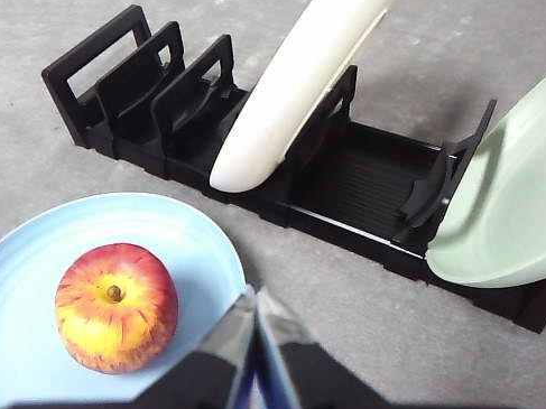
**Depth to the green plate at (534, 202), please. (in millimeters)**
314 mm

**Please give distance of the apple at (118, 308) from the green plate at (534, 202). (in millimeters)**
253 mm

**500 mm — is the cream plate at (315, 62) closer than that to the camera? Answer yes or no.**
yes

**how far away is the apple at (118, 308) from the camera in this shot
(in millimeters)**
272 mm

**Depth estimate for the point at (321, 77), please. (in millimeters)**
264 mm

